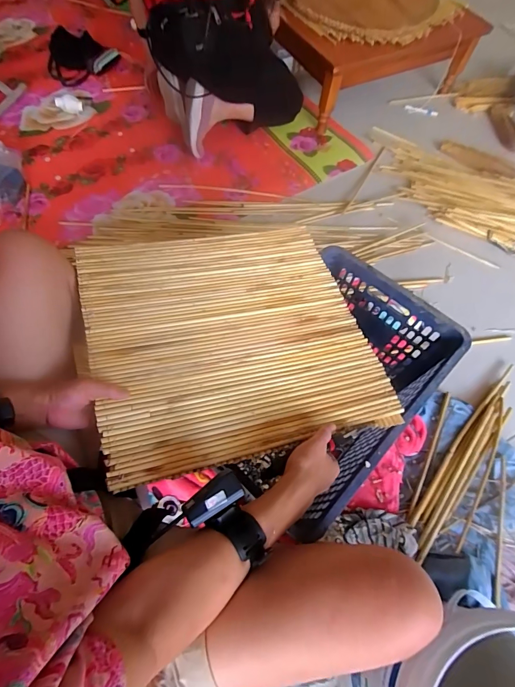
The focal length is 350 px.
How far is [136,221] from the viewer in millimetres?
1133

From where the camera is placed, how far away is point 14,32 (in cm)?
162.7

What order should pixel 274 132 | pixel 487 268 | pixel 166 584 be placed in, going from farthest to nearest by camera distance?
pixel 274 132, pixel 487 268, pixel 166 584

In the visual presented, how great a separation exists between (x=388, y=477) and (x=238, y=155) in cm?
121.3

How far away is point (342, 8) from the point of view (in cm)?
148.1

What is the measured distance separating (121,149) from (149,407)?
4.095 ft

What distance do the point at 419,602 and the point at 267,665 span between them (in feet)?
0.495

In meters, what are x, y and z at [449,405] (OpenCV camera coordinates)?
(0.488, 0.166, 0.931)

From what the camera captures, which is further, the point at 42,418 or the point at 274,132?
the point at 274,132

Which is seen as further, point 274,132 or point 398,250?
point 274,132

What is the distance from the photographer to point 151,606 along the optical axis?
0.961ft

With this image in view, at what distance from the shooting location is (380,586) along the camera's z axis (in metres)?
0.319

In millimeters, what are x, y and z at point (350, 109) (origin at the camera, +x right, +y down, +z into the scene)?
(418, -1075, 1716)

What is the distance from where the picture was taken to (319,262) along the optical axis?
0.734 metres

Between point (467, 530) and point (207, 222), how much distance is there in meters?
1.090

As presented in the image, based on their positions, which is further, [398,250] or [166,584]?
[398,250]

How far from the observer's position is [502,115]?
157.2cm

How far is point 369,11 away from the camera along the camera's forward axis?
147.6 cm

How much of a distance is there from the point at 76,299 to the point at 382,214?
106.8 cm

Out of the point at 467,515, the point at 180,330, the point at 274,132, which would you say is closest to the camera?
the point at 180,330

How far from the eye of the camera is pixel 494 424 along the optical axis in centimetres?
90.8

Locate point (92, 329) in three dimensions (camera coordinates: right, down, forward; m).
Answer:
(-0.263, -0.019, 0.528)

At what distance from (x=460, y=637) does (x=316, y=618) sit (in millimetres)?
262
